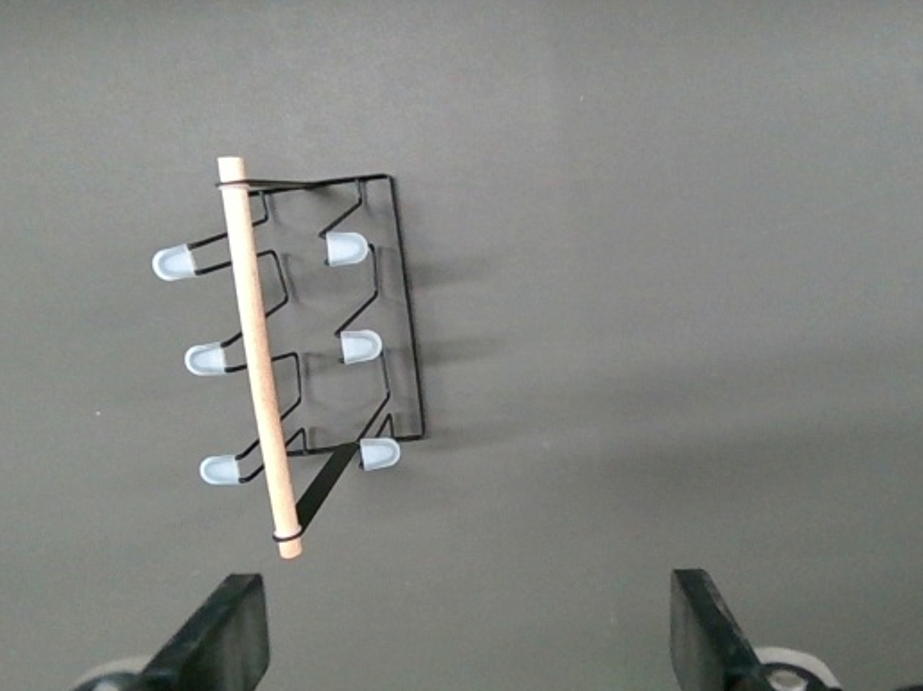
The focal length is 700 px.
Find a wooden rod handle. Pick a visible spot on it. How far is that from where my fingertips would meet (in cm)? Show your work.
Where the fingertips would meet: pixel (470, 617), depth: about 16.4 cm
Wooden rod handle: pixel (232, 167), depth: about 39.8 cm
Forward = object depth - fingertip depth = 39.8 - 16.4 = 23.4 cm
Right of the fingertips: about -15.2 cm
Down from the fingertips: about -17.0 cm
Distance = sqrt(forward^2 + right^2 + down^2) = sqrt(23.4^2 + (-15.2)^2 + (-17.0)^2) = 32.7 cm
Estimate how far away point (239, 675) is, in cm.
13.8
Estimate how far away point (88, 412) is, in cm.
60.5
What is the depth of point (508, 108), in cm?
55.8
